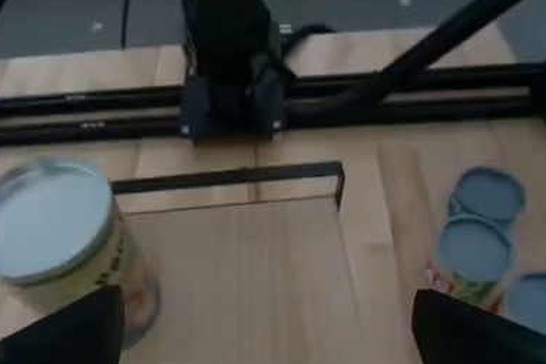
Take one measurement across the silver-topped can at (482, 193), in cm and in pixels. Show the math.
Actual size ≈ 6.3 cm
Opposite edges: (455, 187), (523, 204)
Size in pixels = √((523 - 455)² + (204 - 187)²) = 70 px
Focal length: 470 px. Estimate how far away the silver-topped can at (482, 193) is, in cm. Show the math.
Depth = focal length · actual size / size in pixels = 470 · 6.3 / 70 = 42.3 cm
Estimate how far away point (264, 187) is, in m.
0.51
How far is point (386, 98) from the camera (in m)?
0.57
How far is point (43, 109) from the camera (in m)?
0.61
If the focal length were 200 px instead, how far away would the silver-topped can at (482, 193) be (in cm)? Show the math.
Depth = focal length · actual size / size in pixels = 200 · 6.3 / 70 = 18.0 cm
